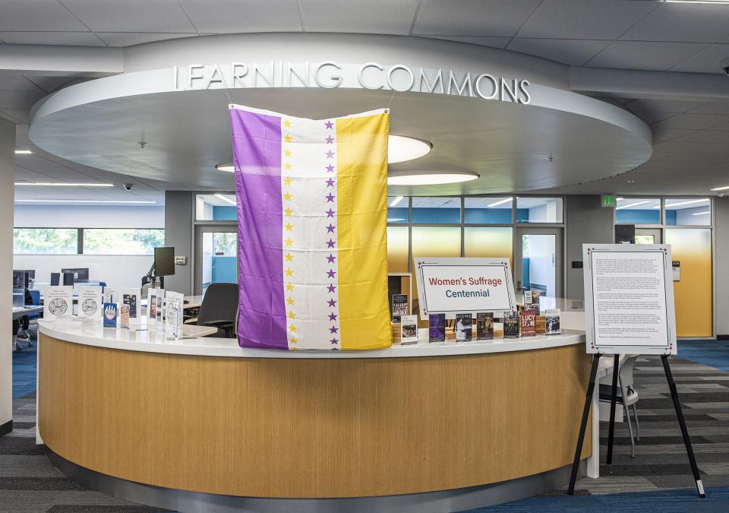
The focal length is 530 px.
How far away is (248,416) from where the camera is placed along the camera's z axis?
121 inches

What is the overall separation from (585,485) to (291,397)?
2.13 meters

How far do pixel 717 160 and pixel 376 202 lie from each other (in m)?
6.65

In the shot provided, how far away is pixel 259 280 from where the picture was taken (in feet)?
9.20

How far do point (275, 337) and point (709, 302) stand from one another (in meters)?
11.4

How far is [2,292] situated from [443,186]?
6379mm

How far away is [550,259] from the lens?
10789 mm

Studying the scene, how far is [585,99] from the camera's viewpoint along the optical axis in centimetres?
425

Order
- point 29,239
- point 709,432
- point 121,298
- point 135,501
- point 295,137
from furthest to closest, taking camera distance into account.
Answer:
point 29,239 → point 709,432 → point 121,298 → point 135,501 → point 295,137

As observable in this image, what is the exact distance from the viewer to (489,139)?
5.23 meters

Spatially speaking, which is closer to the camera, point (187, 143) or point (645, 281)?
point (645, 281)

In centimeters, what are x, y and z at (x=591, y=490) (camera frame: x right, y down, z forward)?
(151, 155, 350)

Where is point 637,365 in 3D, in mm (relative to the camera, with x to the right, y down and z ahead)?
(4224, 1680, 8180)

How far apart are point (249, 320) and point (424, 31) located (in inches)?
85.2

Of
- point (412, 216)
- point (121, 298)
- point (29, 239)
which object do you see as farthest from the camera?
point (29, 239)

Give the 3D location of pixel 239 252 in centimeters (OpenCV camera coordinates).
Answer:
(-68, -2, 288)

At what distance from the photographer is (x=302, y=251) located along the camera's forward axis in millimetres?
2746

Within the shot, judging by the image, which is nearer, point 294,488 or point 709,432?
point 294,488

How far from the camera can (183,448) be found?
10.3 ft

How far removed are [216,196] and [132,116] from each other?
21.2 ft

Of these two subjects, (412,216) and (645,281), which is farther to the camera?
(412,216)

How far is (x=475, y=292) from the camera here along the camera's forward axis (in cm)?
365

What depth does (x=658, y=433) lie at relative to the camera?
15.7ft
